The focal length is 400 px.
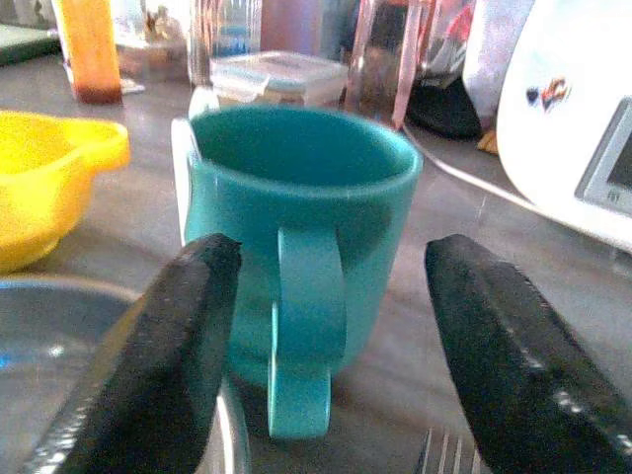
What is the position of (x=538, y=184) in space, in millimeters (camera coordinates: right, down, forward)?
(157, -32, 283)

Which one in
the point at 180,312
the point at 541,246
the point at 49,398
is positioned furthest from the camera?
the point at 541,246

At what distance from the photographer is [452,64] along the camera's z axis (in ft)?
1.63

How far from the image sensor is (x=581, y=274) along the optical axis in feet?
0.83

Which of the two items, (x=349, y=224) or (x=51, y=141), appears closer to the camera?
(x=349, y=224)

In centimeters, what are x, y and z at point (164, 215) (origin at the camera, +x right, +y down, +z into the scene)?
(-9.7, -0.9, 25.7)

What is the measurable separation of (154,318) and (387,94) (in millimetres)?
422

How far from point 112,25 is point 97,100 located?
78 mm

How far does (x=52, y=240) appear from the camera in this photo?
0.634 ft

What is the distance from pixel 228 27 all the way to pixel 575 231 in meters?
0.41

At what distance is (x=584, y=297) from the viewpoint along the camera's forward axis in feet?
0.77

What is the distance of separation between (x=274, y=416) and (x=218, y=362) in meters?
0.03

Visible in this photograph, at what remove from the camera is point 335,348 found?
92 millimetres

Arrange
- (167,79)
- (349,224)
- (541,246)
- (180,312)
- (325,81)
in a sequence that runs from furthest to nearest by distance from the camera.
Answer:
(167,79) > (325,81) > (541,246) > (349,224) > (180,312)

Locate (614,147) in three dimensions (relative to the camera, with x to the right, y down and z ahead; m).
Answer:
(0.203, -0.056, 0.273)

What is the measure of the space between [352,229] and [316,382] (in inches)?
1.62

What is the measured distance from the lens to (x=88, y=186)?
0.20 m

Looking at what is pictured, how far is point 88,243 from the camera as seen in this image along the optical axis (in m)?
0.22

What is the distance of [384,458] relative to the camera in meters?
0.14

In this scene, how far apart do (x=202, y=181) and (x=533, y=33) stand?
327 mm

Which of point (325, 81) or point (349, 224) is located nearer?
point (349, 224)

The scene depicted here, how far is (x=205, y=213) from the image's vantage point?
4.37 inches

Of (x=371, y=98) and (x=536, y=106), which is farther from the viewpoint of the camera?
(x=371, y=98)
